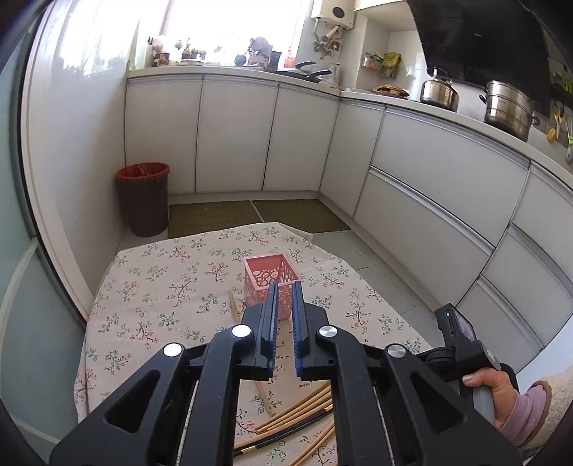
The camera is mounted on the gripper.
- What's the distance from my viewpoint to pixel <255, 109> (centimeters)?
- 101.9 cm, roughly.
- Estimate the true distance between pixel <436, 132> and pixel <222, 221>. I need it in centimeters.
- Looks like 108.0 cm.
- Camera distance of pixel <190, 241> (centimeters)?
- Approximately 50.7 cm.
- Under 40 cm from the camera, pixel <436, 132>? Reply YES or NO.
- NO
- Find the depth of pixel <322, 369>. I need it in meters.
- Looks like 0.065 m.
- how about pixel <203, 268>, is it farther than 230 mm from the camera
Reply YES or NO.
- YES
